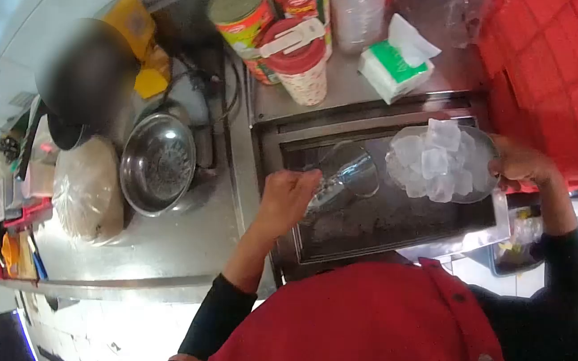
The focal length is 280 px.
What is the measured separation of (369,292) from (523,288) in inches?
61.41

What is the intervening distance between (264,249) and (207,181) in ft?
0.926

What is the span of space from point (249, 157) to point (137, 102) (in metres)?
0.329

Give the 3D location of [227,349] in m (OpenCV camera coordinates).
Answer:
(-0.063, 0.156, 0.218)

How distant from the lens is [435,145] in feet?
1.086

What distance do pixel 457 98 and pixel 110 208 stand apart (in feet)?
2.595

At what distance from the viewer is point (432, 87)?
18.80 inches

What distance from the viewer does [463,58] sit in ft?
1.502

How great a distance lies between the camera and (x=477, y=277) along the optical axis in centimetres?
116.5

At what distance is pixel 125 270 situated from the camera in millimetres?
603

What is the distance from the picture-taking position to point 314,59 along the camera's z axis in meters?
0.335

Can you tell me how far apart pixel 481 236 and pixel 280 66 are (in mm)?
503

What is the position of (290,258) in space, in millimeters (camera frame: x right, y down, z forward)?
(2, 154, 535)

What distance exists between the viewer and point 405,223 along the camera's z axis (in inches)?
29.38

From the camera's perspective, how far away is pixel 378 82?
448 mm

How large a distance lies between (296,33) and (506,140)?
0.327 m

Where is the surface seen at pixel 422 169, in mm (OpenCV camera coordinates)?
(181, -16, 343)

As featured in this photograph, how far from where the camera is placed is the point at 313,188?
1.114ft
